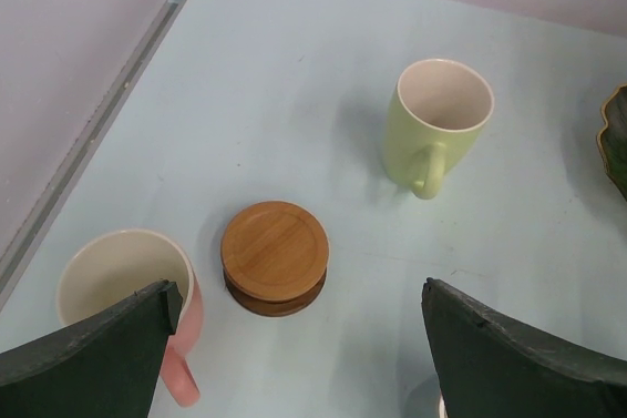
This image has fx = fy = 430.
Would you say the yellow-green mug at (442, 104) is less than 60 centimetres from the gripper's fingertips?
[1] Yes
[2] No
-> [1]
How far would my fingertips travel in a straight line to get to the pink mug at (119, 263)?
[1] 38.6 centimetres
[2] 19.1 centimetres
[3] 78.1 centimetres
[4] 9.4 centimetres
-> [2]
